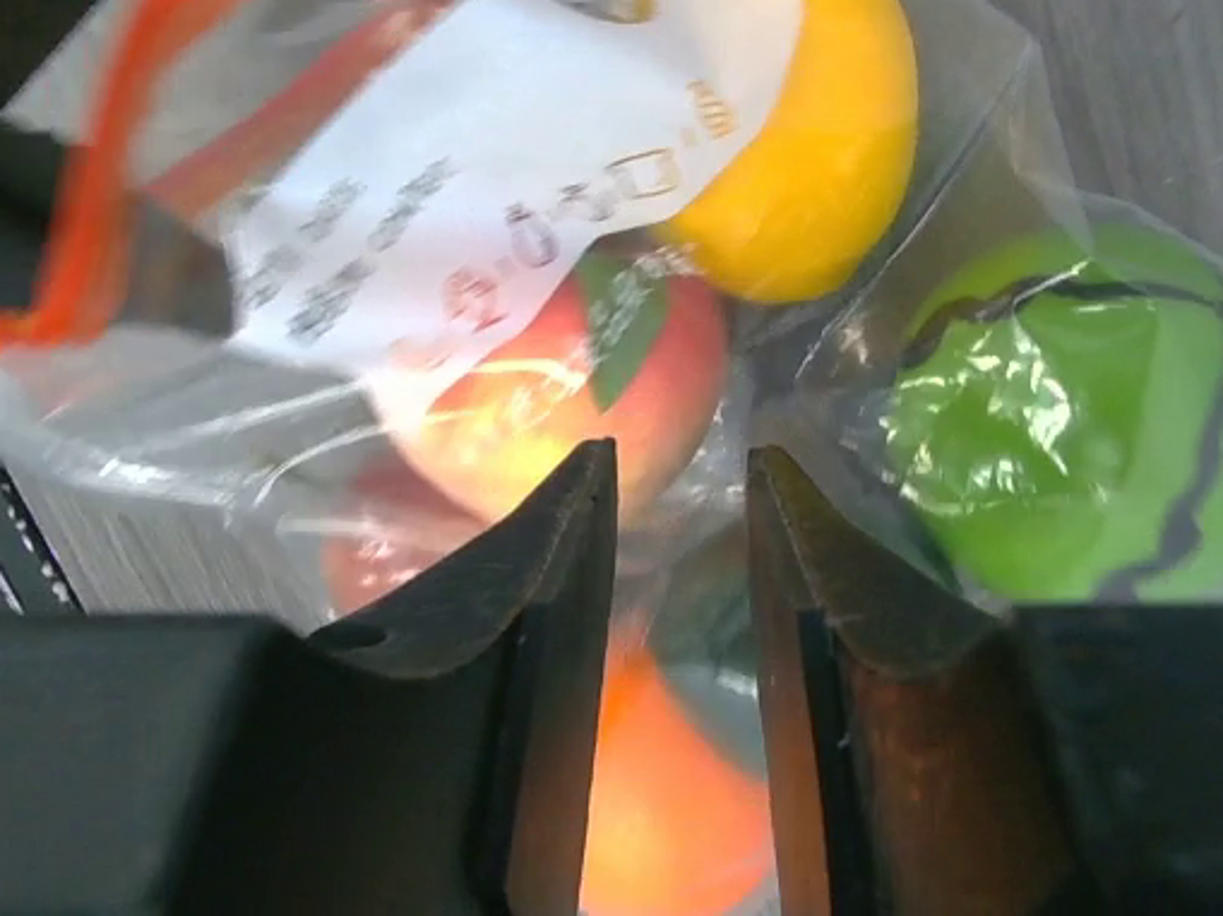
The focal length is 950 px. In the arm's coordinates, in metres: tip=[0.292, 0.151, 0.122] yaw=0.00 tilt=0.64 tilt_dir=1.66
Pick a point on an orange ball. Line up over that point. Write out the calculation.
Orange ball: at (681, 830)
Spot straight below the gripper: (696, 385)
Offset right in the picture ≈ -0.002 m
Offset up in the picture ≈ -0.099 m
Picture right, in the arm's axes = (cos(yaw), sin(yaw)) = (cos(0.00), sin(0.00)) = (1.000, 0.000)
Picture up, in the arm's axes = (-sin(yaw), cos(yaw)) = (0.000, 1.000)
Move = offset right × picture right + offset up × picture up = -0.002 × (1.000, 0.000) + (-0.099) × (0.000, 1.000) = (-0.002, -0.099) m
New position = tip + move = (0.292, 0.151) + (-0.002, -0.099) = (0.290, 0.052) m
Length of the move = √((-0.002)² + (-0.099)²) = 0.099 m
Lined up before the move (within 0.02 m)? 0.099 ≥ 0.02, so no
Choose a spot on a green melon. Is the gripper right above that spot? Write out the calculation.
Green melon: at (1096, 421)
Spot straight below the gripper: (696, 385)
Offset right in the picture ≈ 0.075 m
Offset up in the picture ≈ -0.001 m
Picture right, in the arm's axes = (cos(yaw), sin(yaw)) = (cos(0.00), sin(0.00)) = (1.000, 0.000)
Picture up, in the arm's axes = (-sin(yaw), cos(yaw)) = (0.000, 1.000)
Move = offset right × picture right + offset up × picture up = 0.075 × (1.000, 0.000) + (-0.001) × (0.000, 1.000) = (0.075, -0.001) m
New position = tip + move = (0.292, 0.151) + (0.075, -0.001) = (0.367, 0.150) m
Length of the move = √(0.075² + (-0.001)²) = 0.075 m
Lined up (within 0.02 m)? 0.075 ≥ 0.02, so no
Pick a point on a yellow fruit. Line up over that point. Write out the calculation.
Yellow fruit: at (782, 229)
Spot straight below the gripper: (696, 385)
Offset right in the picture ≈ 0.017 m
Offset up in the picture ≈ 0.033 m
Picture right, in the arm's axes = (cos(yaw), sin(yaw)) = (cos(0.00), sin(0.00)) = (1.000, 0.000)
Picture up, in the arm's axes = (-sin(yaw), cos(yaw)) = (0.000, 1.000)
Move = offset right × picture right + offset up × picture up = 0.017 × (1.000, 0.000) + 0.033 × (0.000, 1.000) = (0.017, 0.033) m
New position = tip + move = (0.292, 0.151) + (0.017, 0.033) = (0.309, 0.184) m
Length of the move = √(0.017² + 0.033²) = 0.037 m
Lined up before the move (within 0.02 m)? 0.037 ≥ 0.02, so no
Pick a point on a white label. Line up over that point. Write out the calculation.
White label: at (585, 92)
Spot straight below the gripper: (696, 385)
Offset right in the picture ≈ -0.016 m
Offset up in the picture ≈ 0.057 m
Picture right, in the arm's axes = (cos(yaw), sin(yaw)) = (cos(0.00), sin(0.00)) = (1.000, 0.000)
Picture up, in the arm's axes = (-sin(yaw), cos(yaw)) = (0.000, 1.000)
Move = offset right × picture right + offset up × picture up = -0.016 × (1.000, 0.000) + 0.057 × (0.000, 1.000) = (-0.016, 0.057) m
New position = tip + move = (0.292, 0.151) + (-0.016, 0.057) = (0.276, 0.208) m
Length of the move = √((-0.016)² + 0.057²) = 0.059 m
Lined up before the move (within 0.02 m)? 0.059 ≥ 0.02, so no
